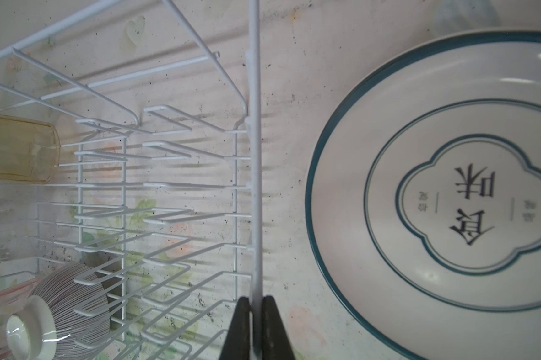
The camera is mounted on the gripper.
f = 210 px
Operator: How far must the end effector travel sideways and vertically to aim directly at the plate seen at [434, 170]?
[A] left: 11.8 centimeters, then up: 3.5 centimeters [B] right: 11.8 centimeters, then down: 3.5 centimeters [C] right: 11.8 centimeters, then up: 3.5 centimeters [D] left: 11.8 centimeters, then down: 3.5 centimeters
Robot: C
Operator: Project the fingertip-to-plate seen at [434, 170] vector onto the approach axis: how long is it?
[A] 6.4 centimeters [B] 1.4 centimeters [C] 3.0 centimeters [D] 13.7 centimeters
Robot: A
